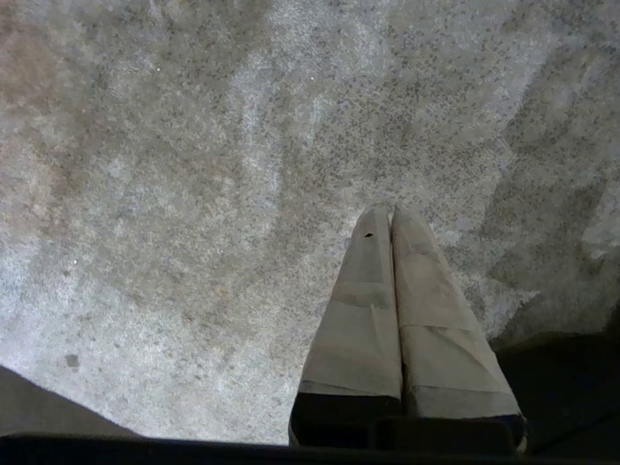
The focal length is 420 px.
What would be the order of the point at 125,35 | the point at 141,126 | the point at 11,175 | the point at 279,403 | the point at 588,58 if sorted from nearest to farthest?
the point at 588,58, the point at 125,35, the point at 141,126, the point at 11,175, the point at 279,403

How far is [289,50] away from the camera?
1.269ft

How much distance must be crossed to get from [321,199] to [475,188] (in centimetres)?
15.9

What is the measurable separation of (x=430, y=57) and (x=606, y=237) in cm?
26.3

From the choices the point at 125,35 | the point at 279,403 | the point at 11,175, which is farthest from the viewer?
the point at 279,403

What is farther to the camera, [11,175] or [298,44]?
[11,175]

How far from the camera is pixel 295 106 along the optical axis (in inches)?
15.96

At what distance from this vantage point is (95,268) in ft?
1.69

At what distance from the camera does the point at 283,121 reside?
0.41 metres

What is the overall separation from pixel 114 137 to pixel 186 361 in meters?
0.29

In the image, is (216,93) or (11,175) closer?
(216,93)

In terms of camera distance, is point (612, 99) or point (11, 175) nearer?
point (612, 99)

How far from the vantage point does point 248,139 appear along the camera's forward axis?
0.42 m

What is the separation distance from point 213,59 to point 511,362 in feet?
1.48

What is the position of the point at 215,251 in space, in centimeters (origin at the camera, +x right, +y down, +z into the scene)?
(-10.5, 2.2, 48.1)

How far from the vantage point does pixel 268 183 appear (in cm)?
44.0

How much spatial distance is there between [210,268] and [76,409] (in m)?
0.33

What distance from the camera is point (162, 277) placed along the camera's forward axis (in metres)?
0.50

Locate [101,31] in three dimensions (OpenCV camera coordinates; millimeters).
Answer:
(-192, -186, 406)

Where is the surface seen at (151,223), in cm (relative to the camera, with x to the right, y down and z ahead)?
(-17.3, -1.0, 47.9)

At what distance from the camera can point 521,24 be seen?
348 mm

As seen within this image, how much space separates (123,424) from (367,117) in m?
0.55

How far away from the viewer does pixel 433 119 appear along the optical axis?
0.39 m
